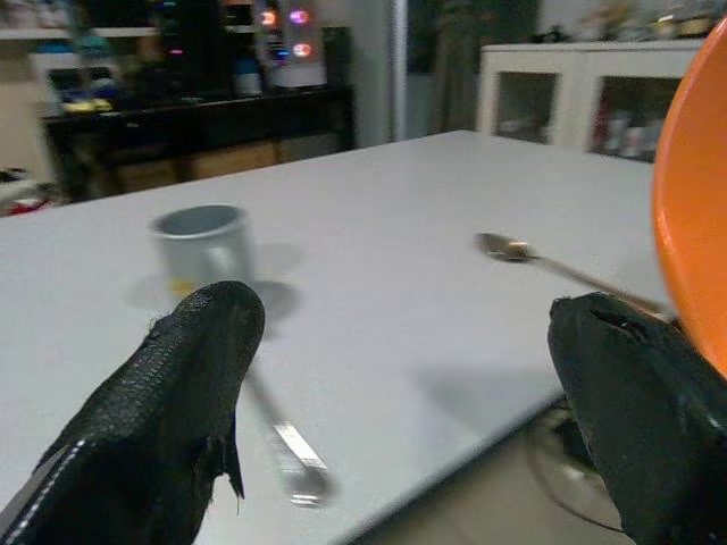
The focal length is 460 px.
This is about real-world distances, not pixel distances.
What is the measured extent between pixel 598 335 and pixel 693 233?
0.473 ft

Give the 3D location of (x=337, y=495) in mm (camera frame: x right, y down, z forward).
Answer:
(-16, 116, 242)

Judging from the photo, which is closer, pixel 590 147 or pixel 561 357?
pixel 561 357

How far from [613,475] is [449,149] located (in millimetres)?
901

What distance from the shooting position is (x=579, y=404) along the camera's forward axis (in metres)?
0.09

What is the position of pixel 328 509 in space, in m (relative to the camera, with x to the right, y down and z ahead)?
(-0.020, 0.119, 0.235)

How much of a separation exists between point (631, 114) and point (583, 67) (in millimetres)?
175

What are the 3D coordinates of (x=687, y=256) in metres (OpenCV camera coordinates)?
(0.128, -0.008, 0.185)

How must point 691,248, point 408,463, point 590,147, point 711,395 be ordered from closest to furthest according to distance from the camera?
1. point 711,395
2. point 691,248
3. point 408,463
4. point 590,147

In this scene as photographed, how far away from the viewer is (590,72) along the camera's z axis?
1204 millimetres

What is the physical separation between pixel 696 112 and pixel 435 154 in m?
0.73

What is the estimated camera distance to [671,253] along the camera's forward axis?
0.610ft

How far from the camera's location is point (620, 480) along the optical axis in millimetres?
77

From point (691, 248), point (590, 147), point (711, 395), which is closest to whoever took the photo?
point (711, 395)

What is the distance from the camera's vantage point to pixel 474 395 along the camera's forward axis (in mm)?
303

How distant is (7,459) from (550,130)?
1.39 meters

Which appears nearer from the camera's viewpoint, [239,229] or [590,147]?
[239,229]

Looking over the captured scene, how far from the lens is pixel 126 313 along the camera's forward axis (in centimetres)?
40.8

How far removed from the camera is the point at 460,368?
1.070 ft

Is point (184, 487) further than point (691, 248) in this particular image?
No

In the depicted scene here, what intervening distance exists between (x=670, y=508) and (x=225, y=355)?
0.07 m

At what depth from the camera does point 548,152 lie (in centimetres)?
89.2

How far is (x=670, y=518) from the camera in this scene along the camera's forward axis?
6.6 centimetres
